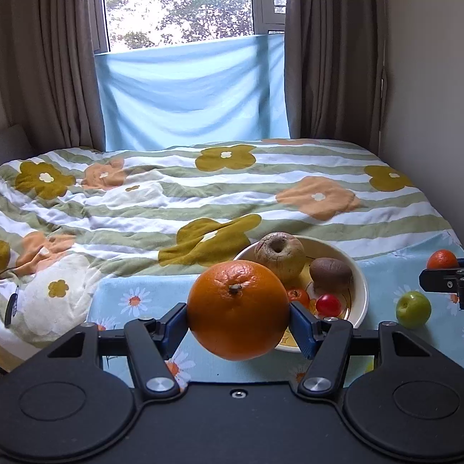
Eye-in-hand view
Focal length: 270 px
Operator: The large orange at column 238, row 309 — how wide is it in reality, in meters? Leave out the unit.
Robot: 0.053
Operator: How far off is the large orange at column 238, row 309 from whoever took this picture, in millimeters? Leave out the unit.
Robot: 125
